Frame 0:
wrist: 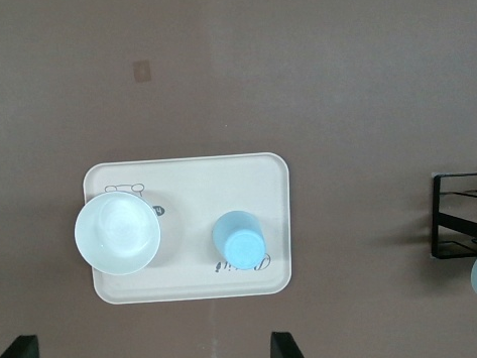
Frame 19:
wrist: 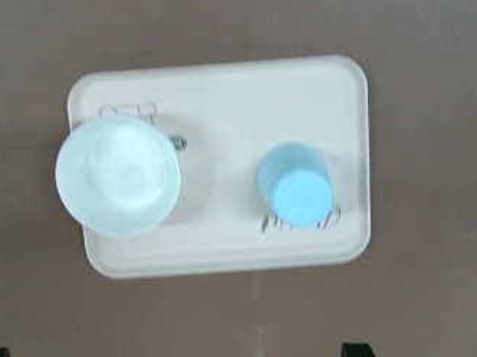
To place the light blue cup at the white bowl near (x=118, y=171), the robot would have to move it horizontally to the left in the image.
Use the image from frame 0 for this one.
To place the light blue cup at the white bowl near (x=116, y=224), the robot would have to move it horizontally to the left in the image.
